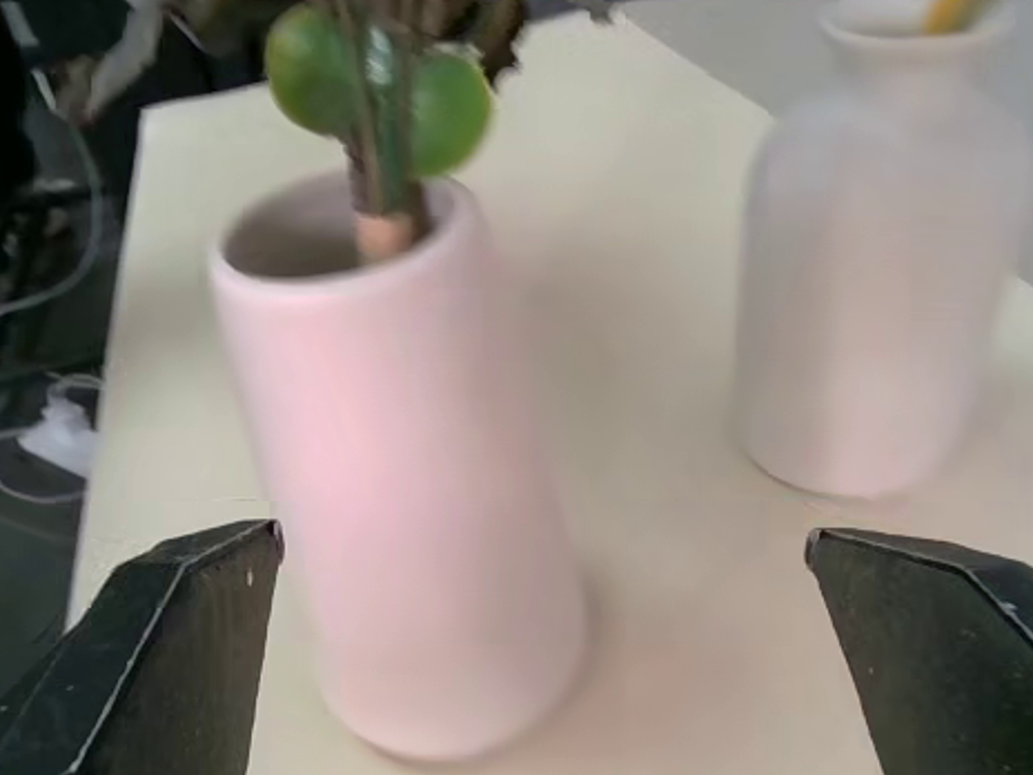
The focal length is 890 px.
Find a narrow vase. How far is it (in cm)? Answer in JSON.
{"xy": [878, 266], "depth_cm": 23.7}
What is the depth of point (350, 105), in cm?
17.1
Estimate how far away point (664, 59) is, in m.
0.604
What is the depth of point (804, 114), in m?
0.240
